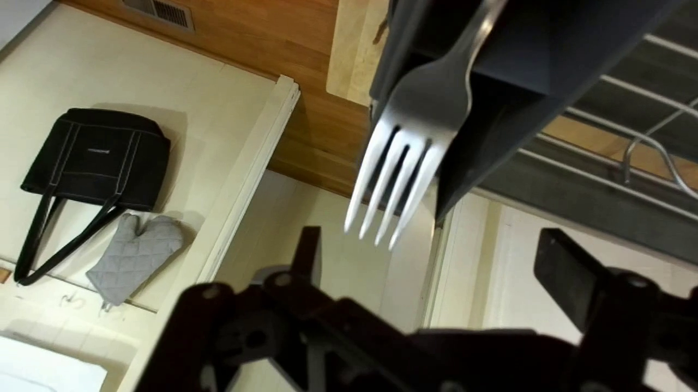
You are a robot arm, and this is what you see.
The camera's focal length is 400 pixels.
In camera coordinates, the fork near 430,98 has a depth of 0.138 metres.
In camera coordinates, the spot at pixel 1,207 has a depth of 1.475 metres.
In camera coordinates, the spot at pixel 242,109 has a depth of 1.858 metres.
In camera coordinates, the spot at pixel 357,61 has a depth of 0.350 metres.
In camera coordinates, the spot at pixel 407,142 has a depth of 0.150 metres.
